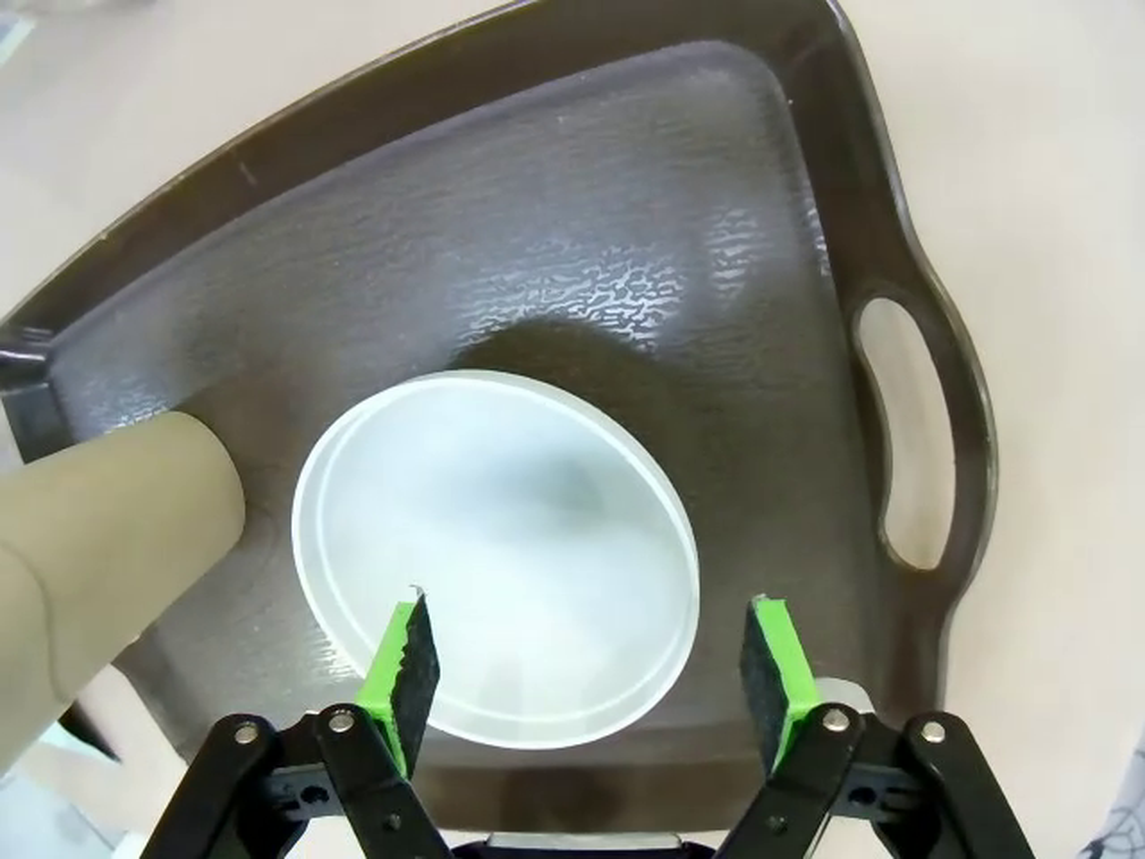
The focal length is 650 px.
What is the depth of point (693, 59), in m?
0.16
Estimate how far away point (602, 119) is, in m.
0.17
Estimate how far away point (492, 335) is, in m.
0.20
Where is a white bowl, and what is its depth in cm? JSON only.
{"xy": [492, 557], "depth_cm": 21.5}
